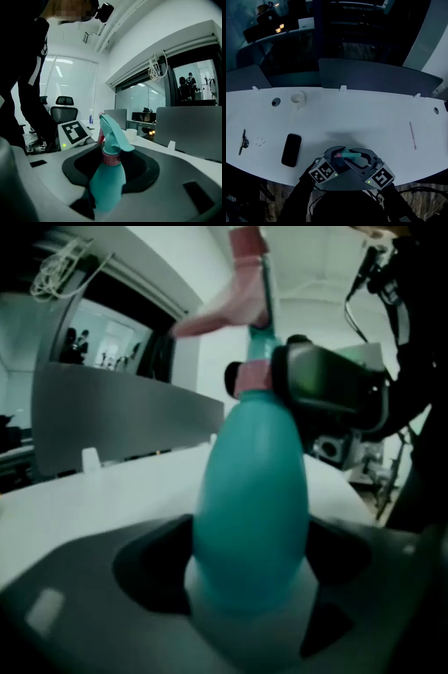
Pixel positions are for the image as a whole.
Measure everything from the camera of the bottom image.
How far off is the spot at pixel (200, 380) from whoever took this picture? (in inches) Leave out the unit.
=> 32.8
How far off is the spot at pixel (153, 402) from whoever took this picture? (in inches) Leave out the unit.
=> 15.6
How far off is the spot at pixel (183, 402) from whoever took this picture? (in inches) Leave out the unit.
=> 20.1
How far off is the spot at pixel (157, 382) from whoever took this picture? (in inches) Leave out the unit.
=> 15.5
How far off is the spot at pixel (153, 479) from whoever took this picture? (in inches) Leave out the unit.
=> 10.6
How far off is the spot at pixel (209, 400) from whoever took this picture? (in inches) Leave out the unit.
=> 25.4
